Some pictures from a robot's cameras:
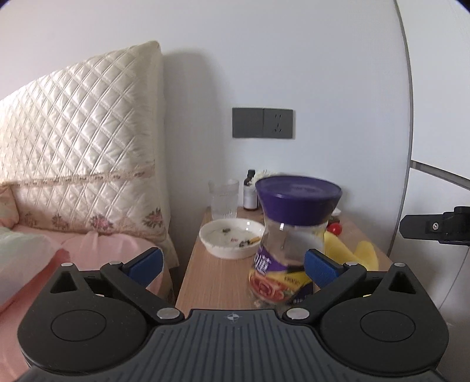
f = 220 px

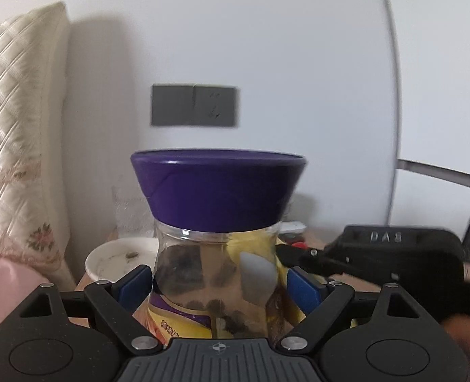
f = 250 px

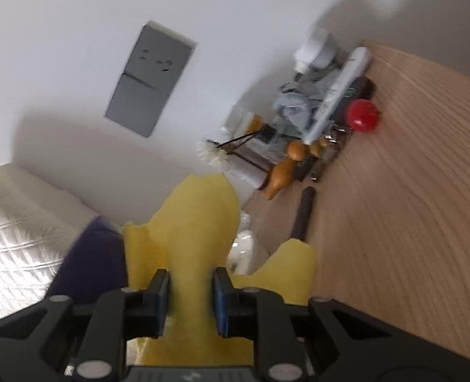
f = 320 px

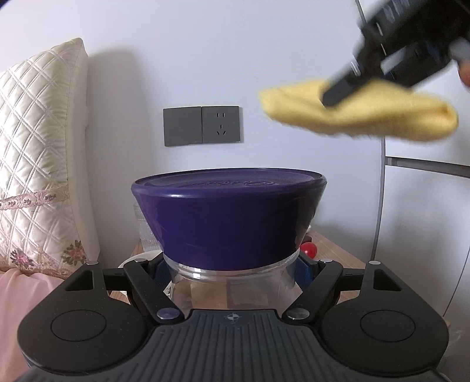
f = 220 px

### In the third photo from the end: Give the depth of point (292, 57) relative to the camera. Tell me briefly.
Point (292, 57) sits about 504 millimeters away.

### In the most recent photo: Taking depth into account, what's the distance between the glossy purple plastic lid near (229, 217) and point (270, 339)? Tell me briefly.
About 41 millimeters.

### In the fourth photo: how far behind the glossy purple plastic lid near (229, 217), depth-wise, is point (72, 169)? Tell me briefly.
About 363 millimeters.

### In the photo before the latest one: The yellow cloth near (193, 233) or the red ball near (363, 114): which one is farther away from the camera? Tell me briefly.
It would be the red ball.

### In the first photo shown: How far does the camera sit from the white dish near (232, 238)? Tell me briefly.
Estimated at 446 millimeters.

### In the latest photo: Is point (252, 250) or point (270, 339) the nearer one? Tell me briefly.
Point (270, 339) is closest.

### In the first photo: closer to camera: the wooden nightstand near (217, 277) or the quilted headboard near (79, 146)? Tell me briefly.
Looks like the wooden nightstand.

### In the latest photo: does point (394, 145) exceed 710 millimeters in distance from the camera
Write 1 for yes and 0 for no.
0

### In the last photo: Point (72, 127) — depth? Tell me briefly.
Point (72, 127) sits about 427 millimeters away.

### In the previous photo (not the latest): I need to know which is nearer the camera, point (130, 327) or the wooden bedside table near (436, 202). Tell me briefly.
Looks like point (130, 327).

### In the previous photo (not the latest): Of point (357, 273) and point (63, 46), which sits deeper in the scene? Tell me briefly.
Probably point (63, 46).

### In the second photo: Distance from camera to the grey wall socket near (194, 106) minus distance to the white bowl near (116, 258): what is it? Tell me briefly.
Roughly 174 millimeters farther from the camera.

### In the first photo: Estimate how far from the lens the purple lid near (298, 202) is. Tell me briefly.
That's 204 millimeters.

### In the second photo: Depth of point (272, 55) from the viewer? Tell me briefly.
It's roughly 497 millimeters from the lens.

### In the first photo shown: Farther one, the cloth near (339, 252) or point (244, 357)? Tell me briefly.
It's the cloth near (339, 252).

